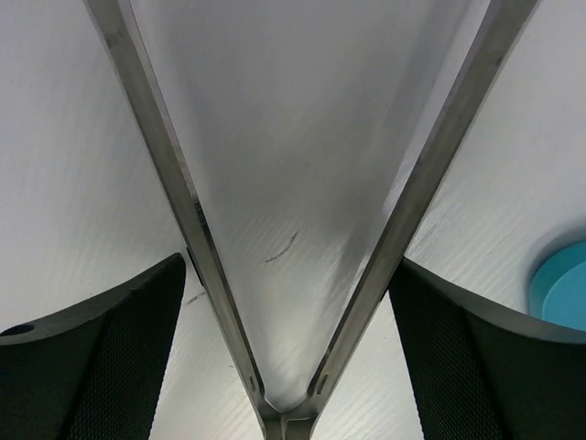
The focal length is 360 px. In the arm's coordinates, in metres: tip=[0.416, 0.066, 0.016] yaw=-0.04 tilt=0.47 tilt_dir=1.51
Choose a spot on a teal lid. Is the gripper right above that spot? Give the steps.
Teal lid: at (558, 284)
Going straight down, the gripper lands at: (285, 262)
Error right in the image ≈ 0.110 m
Error up in the image ≈ -0.005 m
Image right, in the arm's axes = (cos(yaw), sin(yaw)) = (cos(-0.04), sin(-0.04)) = (0.999, -0.040)
Image up, in the arm's axes = (-sin(yaw), cos(yaw)) = (0.040, 0.999)
Move = error right * image right + error up * image up = 0.110 * (0.999, -0.040) + (-0.005) * (0.040, 0.999) = (0.110, -0.009) m
Goal = tip + move = (0.416, 0.066) + (0.110, -0.009) = (0.526, 0.057) m
Distance to move = sqrt(0.110^2 + (-0.009)^2) = 0.110 m
Lined up (within 0.02 m)? 0.110 >= 0.02, so no
